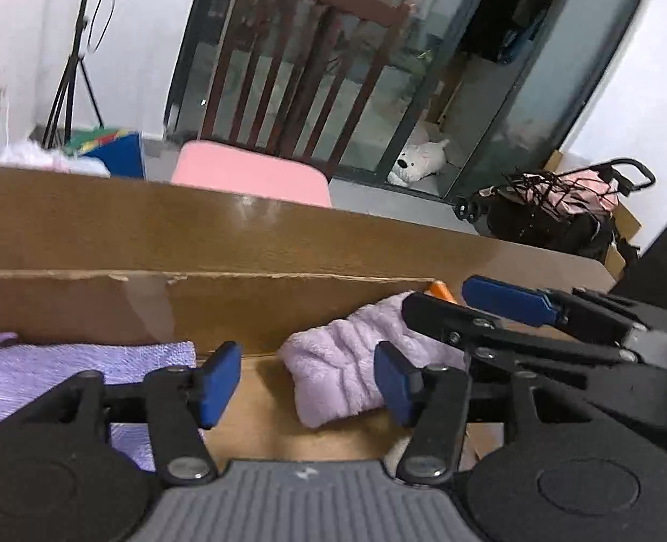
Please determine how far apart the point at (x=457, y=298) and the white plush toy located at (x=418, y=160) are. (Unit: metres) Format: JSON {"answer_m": 2.051}
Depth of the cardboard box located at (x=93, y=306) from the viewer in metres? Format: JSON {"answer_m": 0.168}
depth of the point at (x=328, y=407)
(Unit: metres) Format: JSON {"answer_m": 0.213}
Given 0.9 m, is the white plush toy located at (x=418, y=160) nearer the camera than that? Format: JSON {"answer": false}
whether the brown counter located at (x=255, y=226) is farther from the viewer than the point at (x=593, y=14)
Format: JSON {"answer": false}
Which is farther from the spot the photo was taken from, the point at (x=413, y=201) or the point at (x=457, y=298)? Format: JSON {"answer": "point at (x=413, y=201)"}
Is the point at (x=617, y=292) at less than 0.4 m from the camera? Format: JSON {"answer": false}
